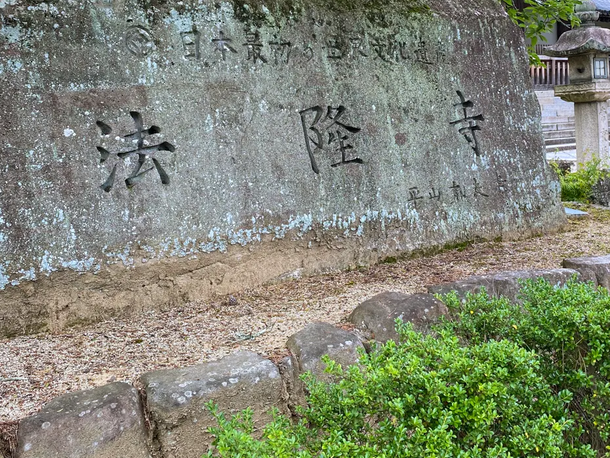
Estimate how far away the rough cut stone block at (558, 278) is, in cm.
360.4
